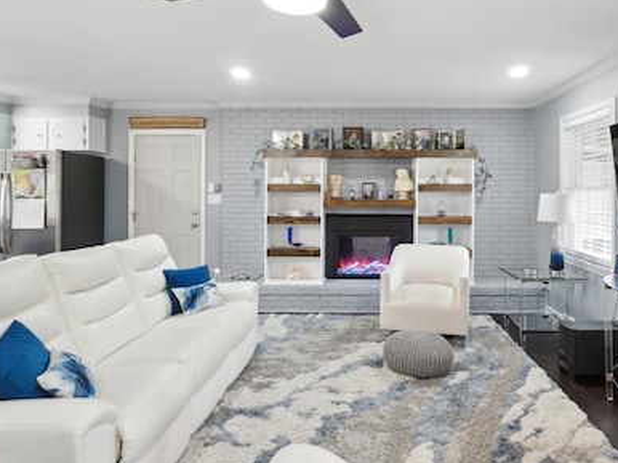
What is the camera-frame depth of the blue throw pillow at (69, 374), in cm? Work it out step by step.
Opposite edges: (36, 379), (94, 379)
True size across the view ≈ 23.8 cm
Apparent size = 94 − 36 = 58 px
Focal length ≈ 470 px
Distance from the camera = focal length × true size ÷ apparent size = 470 × 23.8 ÷ 58 = 192.9 cm
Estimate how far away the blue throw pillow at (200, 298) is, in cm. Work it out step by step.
Opposite edges: (177, 302), (220, 292)
True size across the view ≈ 33.0 cm
Apparent size = √((220 − 177)² + (302 − 292)²) = 44 px
Distance from the camera = focal length × true size ÷ apparent size = 470 × 33.0 ÷ 44 = 352.5 cm
